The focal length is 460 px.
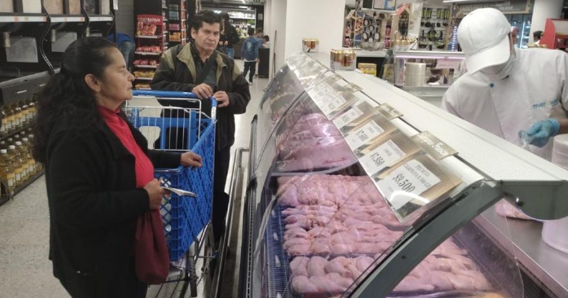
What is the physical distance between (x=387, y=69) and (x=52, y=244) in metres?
4.62

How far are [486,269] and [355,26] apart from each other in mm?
4803

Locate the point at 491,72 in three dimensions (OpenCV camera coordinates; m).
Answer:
(1.09, -0.40, 2.40)

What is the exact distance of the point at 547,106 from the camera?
238 cm

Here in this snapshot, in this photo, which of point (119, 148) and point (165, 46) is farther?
point (165, 46)

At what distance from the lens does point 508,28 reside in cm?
215

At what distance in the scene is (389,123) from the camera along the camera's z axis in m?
1.25

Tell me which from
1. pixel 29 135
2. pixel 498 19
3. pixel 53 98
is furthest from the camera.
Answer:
pixel 29 135

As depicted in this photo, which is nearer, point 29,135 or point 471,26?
point 471,26

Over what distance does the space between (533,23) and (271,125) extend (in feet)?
60.7

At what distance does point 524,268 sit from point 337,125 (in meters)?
0.70

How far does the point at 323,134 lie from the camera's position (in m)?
2.49

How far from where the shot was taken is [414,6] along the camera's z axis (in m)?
5.96

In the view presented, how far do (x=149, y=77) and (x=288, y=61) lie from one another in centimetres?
796

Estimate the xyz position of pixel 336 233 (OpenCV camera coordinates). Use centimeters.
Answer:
(19, 31, 166)

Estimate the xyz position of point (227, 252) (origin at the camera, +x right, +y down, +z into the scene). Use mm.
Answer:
(-396, 728, 3248)

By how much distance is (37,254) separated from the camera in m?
3.35

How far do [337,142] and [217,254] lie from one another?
1136 mm

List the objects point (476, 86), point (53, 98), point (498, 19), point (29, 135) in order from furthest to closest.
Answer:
point (29, 135) → point (476, 86) → point (498, 19) → point (53, 98)

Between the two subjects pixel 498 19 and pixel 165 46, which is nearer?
pixel 498 19

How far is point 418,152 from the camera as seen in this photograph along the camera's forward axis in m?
1.00

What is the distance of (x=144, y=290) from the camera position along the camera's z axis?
2.03m

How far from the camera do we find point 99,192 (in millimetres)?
1656
